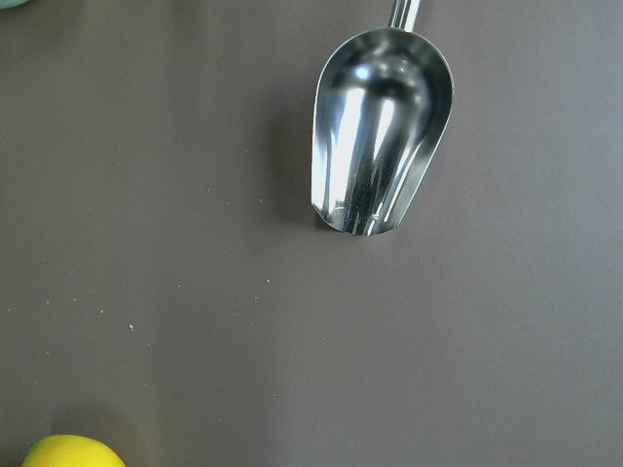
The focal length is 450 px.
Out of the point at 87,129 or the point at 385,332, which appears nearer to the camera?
the point at 385,332

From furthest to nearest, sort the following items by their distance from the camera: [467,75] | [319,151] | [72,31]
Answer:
1. [72,31]
2. [467,75]
3. [319,151]

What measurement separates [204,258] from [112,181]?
99 mm

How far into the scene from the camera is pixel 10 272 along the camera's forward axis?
36.0 cm

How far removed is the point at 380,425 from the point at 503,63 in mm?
295

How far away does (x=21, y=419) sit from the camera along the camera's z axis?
34.8cm

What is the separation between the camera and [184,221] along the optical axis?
356mm

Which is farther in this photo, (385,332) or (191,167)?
(191,167)

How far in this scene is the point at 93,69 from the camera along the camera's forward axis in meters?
0.37

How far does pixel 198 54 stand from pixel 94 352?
0.827ft

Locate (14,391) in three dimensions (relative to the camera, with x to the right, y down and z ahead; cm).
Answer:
(-23.3, 12.5, 35.0)

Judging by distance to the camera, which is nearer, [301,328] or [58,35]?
[301,328]

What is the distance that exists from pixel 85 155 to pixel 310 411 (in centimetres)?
27.1

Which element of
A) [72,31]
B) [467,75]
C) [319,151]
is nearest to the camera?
[319,151]

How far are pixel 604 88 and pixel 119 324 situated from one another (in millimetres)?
420

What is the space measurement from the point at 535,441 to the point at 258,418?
0.20 m

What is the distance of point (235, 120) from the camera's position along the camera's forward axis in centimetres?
36.3

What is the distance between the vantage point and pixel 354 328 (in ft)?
1.12

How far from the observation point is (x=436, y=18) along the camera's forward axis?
1.188 feet

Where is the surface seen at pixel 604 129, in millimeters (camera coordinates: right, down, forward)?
(224, -79, 345)

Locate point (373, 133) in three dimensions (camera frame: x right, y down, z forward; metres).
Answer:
(0.046, -0.074, 0.340)

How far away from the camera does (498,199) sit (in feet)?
1.13

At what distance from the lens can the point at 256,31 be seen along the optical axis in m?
0.37
